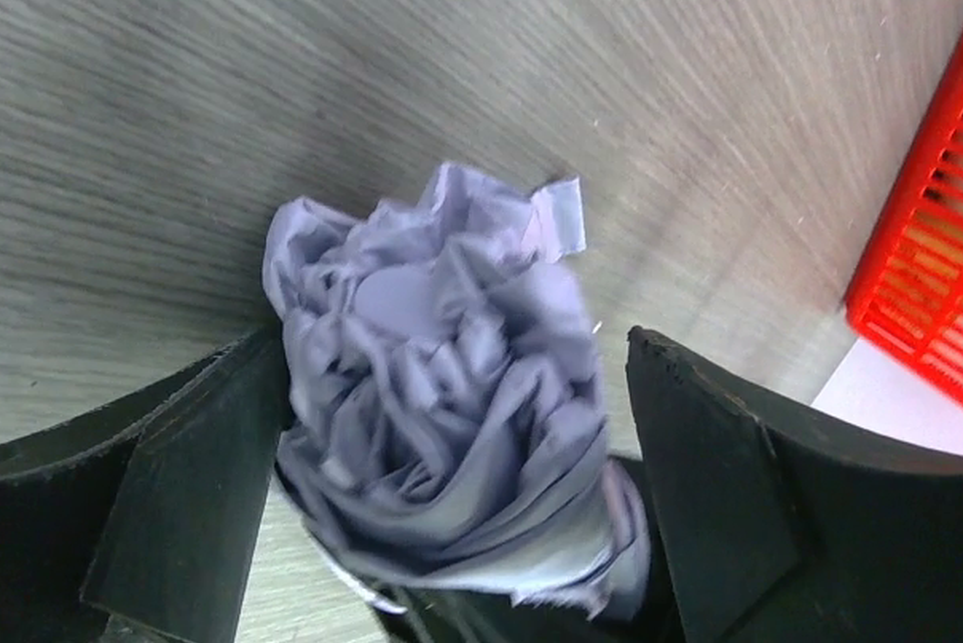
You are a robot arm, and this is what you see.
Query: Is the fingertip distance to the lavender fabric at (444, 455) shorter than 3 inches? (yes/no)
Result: yes
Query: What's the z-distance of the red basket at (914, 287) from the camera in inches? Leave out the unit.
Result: 17.8
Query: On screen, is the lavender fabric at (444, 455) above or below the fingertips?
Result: below
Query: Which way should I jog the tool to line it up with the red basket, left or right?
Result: right
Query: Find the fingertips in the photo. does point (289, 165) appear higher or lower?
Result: higher
